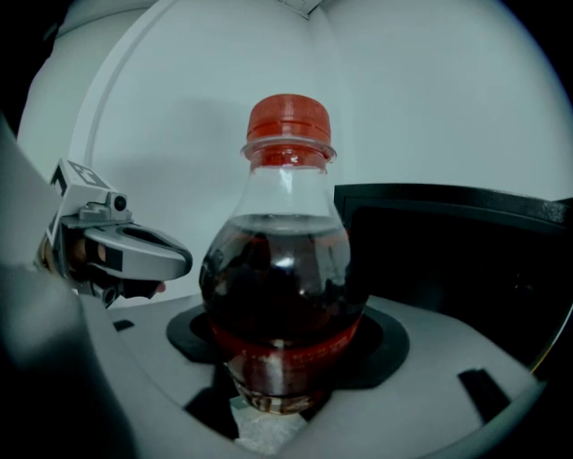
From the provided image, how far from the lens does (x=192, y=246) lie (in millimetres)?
369

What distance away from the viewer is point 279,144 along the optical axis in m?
0.065

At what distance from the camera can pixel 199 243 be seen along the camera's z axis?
0.379 metres

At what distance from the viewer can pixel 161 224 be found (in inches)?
12.28

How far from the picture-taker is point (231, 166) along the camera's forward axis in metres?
0.406

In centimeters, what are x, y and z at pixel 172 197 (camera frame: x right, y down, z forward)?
(-33.6, -8.6, 32.1)

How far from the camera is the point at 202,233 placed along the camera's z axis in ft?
1.255

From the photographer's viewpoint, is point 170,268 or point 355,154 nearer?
point 170,268

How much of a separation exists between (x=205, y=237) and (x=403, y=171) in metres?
0.703

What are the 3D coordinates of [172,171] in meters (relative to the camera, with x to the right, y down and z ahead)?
(-0.337, -0.163, 0.310)

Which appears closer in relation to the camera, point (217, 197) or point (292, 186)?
point (292, 186)

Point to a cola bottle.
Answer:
(284,270)

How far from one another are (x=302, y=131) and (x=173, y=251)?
5.20 inches

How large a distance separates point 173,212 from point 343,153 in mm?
663

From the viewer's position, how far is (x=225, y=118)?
1.196 feet

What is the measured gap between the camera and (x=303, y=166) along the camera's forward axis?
0.223 feet

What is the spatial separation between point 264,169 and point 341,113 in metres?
0.693

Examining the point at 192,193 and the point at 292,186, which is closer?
the point at 292,186
